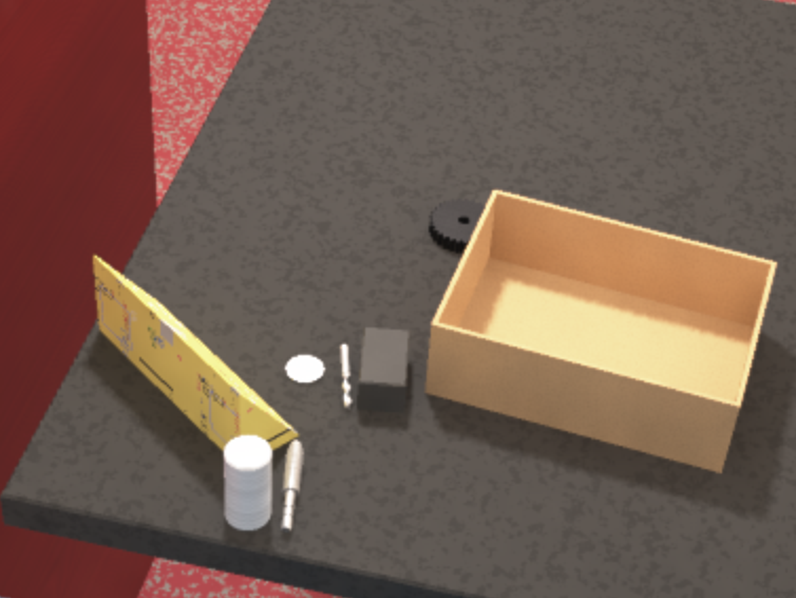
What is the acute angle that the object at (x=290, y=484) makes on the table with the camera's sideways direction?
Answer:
87 degrees
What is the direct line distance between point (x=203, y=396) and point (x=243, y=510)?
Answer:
8.7cm
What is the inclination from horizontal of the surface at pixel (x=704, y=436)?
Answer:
90 degrees
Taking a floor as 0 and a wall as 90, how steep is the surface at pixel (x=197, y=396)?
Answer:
90 degrees
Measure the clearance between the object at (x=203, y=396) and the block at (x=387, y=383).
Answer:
4.3cm
